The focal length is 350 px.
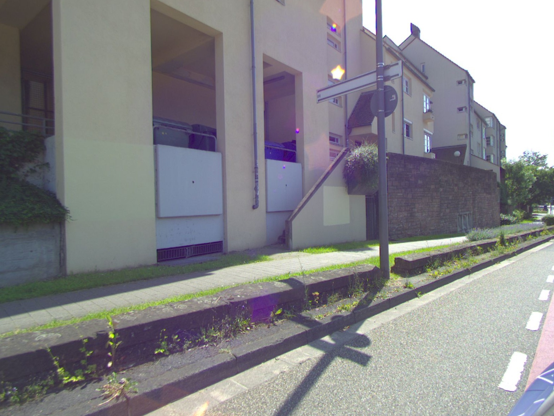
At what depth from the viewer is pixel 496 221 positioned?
89.3ft

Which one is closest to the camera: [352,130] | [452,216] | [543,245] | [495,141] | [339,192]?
[339,192]

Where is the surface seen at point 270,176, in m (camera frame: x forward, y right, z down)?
(10.94, -0.22, -0.95)

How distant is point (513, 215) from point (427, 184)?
87.4ft

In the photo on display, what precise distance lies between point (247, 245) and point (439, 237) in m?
9.93

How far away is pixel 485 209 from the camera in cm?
2482

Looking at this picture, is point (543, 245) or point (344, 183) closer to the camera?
point (344, 183)

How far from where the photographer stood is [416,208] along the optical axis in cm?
1636

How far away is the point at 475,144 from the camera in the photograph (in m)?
38.8

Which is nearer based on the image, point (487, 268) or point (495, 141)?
point (487, 268)

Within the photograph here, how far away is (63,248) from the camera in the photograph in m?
6.22

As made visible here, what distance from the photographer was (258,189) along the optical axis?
10508mm

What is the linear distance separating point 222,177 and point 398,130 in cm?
1404

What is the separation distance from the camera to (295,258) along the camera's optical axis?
8.58 m

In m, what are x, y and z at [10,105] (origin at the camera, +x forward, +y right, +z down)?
(8.62, -6.74, -2.50)

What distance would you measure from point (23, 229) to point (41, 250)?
446mm

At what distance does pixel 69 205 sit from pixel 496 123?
62.0 metres

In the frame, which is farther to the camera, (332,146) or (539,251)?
(332,146)

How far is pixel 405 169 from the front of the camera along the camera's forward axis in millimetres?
15792

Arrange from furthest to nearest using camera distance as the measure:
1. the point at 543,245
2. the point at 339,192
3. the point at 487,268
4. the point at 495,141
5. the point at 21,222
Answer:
the point at 495,141 > the point at 543,245 > the point at 339,192 > the point at 487,268 > the point at 21,222

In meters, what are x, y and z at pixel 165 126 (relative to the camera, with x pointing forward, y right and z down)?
(8.85, -2.85, -1.99)

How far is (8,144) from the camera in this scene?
6284 mm

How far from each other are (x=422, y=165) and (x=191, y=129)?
11.6 meters
